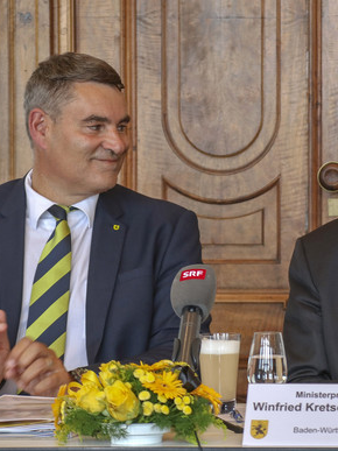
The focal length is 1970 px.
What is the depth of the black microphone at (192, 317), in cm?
356.3
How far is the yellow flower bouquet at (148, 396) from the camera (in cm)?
328.9
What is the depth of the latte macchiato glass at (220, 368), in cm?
369.4
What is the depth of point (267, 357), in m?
3.587
